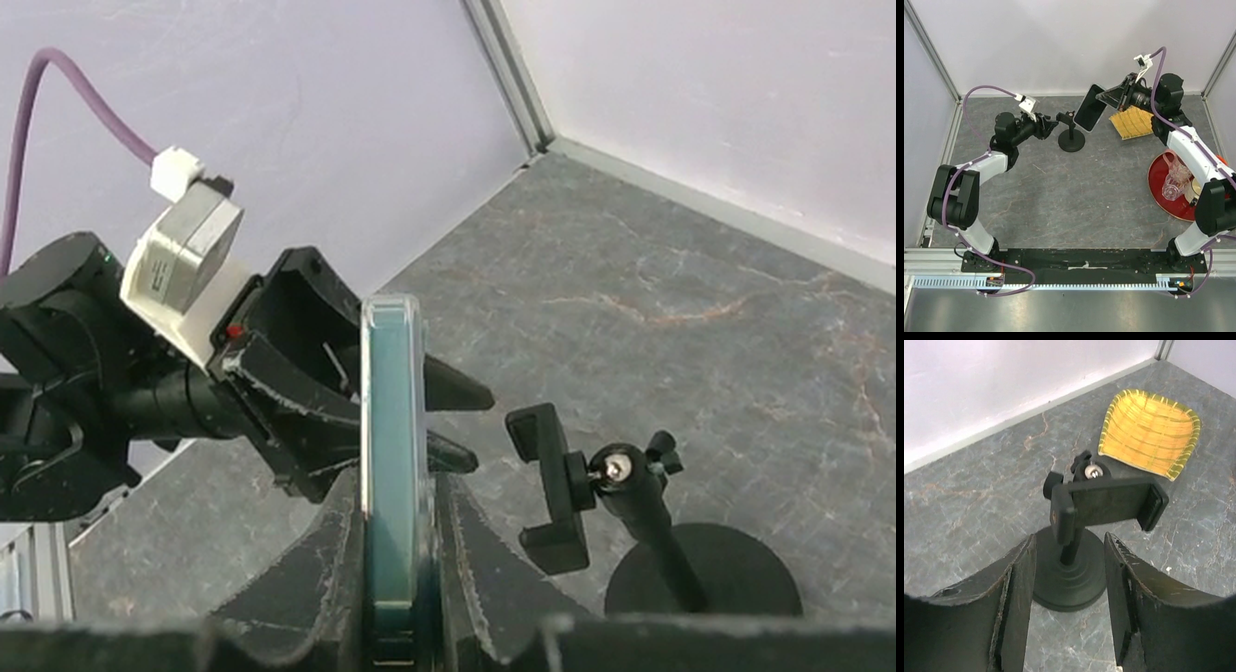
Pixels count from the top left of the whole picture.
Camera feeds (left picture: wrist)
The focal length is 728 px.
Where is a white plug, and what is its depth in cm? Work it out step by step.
Pixel: (179, 177)
Opposite edges: (155, 191), (189, 153)
Apparent span = √((189 − 155)² + (191 − 153)²) = 51 px
Real span ≈ 2.1 cm
Depth = focal length × real span / apparent span = 728 × 2.1 / 51 = 30.0 cm
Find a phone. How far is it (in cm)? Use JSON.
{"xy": [389, 433], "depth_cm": 12.0}
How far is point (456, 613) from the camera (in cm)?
8.1
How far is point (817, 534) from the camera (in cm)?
43.4
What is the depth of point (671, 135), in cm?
67.0
